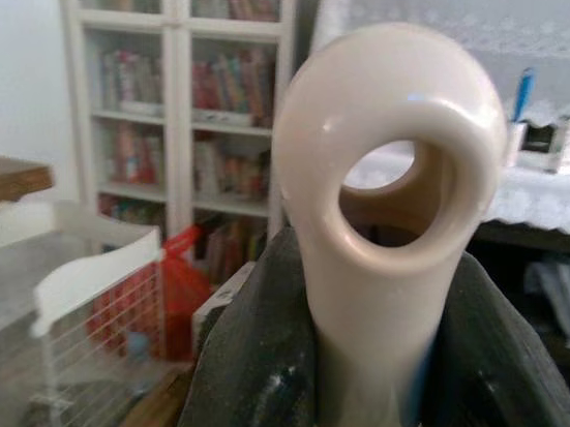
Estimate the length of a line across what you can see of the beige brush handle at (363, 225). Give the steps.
Physical size ≈ 5.6 cm
Opposite edges: (317, 378), (424, 29)
Size in pixels = √((424 − 317)² + (378 − 29)²) = 365 px
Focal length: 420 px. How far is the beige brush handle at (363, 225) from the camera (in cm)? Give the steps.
Distance from the camera = focal length × physical size / size in pixels = 420 × 5.6 / 365 = 6.4 cm
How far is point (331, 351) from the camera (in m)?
0.06
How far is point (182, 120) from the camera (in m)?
1.25
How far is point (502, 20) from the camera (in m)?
0.97
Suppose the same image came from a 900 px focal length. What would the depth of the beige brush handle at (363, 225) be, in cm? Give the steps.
Distance from the camera = focal length × physical size / size in pixels = 900 × 5.6 / 365 = 13.8 cm
